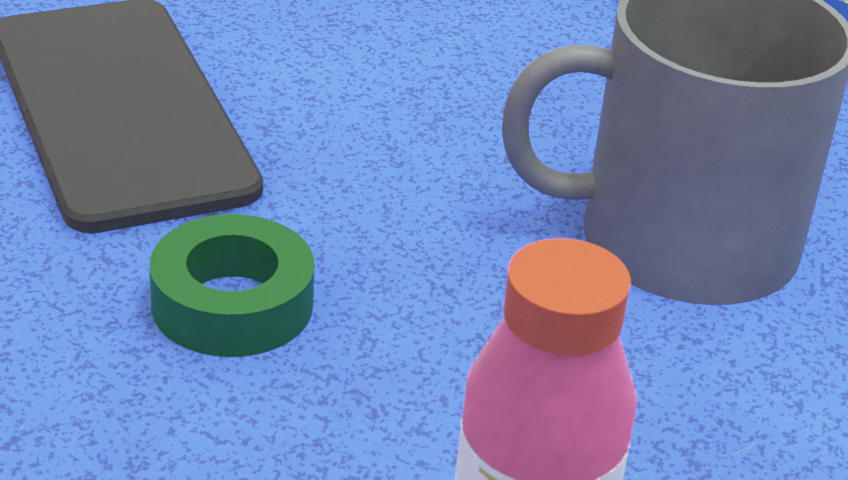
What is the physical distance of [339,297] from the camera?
0.579m

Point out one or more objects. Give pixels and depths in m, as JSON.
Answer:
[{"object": "mug", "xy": [700, 141], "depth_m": 0.550}, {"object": "phone", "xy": [123, 117], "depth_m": 0.649}]

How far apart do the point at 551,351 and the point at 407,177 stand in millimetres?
262

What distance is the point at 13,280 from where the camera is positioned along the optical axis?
0.574 meters

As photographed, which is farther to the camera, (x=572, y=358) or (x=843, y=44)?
(x=843, y=44)

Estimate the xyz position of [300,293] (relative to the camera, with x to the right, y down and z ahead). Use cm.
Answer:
(-4.2, 1.8, 55.0)

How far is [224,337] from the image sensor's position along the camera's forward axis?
1.782ft

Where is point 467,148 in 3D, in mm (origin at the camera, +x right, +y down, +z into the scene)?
(18, -38, 663)

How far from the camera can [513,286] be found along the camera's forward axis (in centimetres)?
38.9

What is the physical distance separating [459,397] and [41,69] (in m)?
0.251

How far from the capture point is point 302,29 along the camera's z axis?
0.733 meters

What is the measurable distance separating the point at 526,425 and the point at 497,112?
1.003 feet

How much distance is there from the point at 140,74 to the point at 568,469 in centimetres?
33.9

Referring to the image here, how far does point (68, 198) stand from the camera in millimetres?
602

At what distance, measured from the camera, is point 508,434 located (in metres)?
0.400

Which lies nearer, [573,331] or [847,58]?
[573,331]

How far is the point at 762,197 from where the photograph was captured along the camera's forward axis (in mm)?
563
